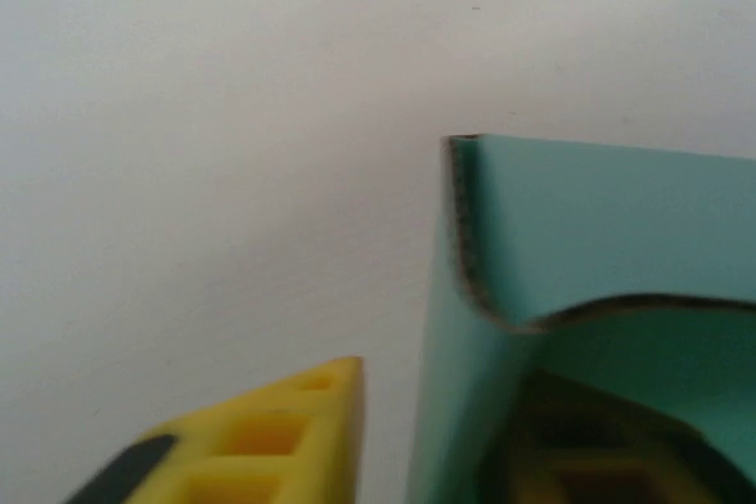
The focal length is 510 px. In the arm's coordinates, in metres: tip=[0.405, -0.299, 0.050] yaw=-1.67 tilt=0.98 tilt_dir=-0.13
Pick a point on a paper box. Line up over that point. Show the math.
Paper box: pixel (651, 278)
Going straight down, the gripper lands at: (408, 411)
Error right in the picture: about 0.060 m
Error up in the picture: about 0.028 m
Picture right, in the arm's axes = (cos(yaw), sin(yaw)) = (cos(-1.67), sin(-1.67)) = (-0.099, -0.995)
Picture up, in the arm's axes = (-sin(yaw), cos(yaw)) = (0.995, -0.099)
Move = error right * picture right + error up * picture up = 0.060 * (-0.099, -0.995) + 0.028 * (0.995, -0.099) = (0.022, -0.062) m
New position = tip + move = (0.405, -0.299) + (0.022, -0.062) = (0.427, -0.361) m
Distance to move = sqrt(0.022^2 + (-0.062)^2) = 0.066 m
Lined up before the move (within 0.02 m)? 0.066 >= 0.02, so no
